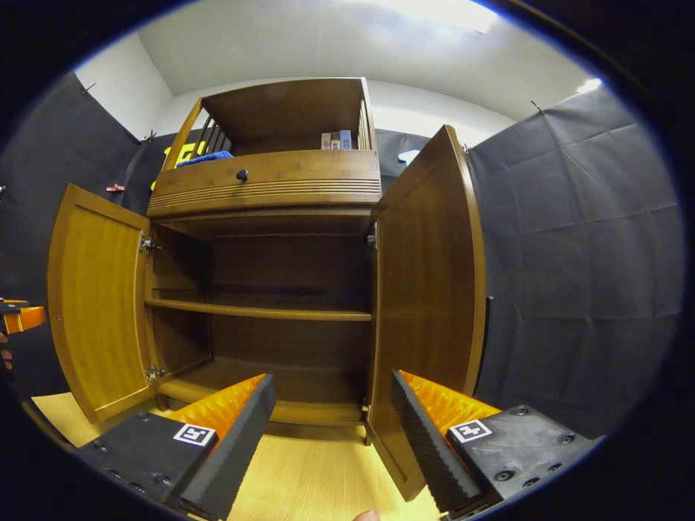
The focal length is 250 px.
1. how far the spot at pixel (219,247) from the spot at pixel (163,337)
Use inches. A rough figure will do. Answer in JSON.
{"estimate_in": 17}
2. In this picture, how far from the camera is the spot at pixel (256,348)? Use inches. A rough figure will do. Answer in JSON.
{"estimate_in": 30}
3. Compute the norm of the vector from the spot at pixel (333,88) to the spot at pixel (256,348). Use inches. A rough figure will do. Answer in JSON.
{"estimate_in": 43}
